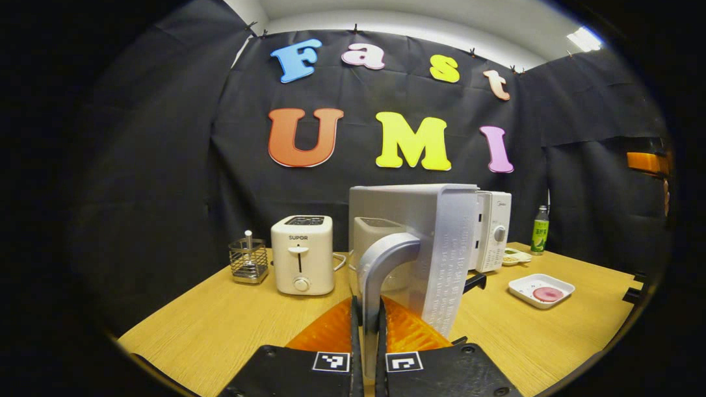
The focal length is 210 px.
Distance from camera: which is greater, the point at [235, 179] or the point at [210, 299]?
point at [235, 179]

Measure the straight-line distance from the point at [443, 313] to the point at [515, 234]. (Unit: cm) Just the number.
112.9

the depth at the point at [257, 323]? (Unit: cm) Just the number.
24.9

Checking: how far is the point at [476, 321] from my camera right now? (Unit: cm) Just the number.
24.0

What's the distance from my viewpoint to the point at [515, 234]? (Unit: cm) Just the number.
87.3

